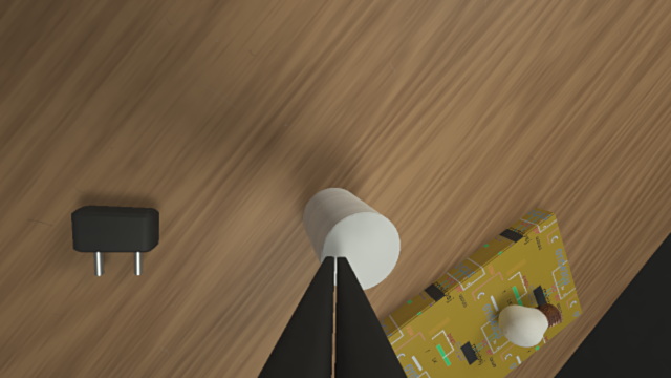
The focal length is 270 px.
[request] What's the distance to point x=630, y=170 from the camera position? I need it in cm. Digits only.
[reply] 26.6
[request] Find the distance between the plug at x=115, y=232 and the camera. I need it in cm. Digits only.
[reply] 14.2
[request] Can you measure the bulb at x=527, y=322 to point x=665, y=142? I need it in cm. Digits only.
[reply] 24.9
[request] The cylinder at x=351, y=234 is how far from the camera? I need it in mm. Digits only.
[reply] 131
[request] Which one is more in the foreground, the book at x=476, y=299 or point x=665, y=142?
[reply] book at x=476, y=299
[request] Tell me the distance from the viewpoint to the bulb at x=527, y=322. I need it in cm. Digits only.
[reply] 20.9
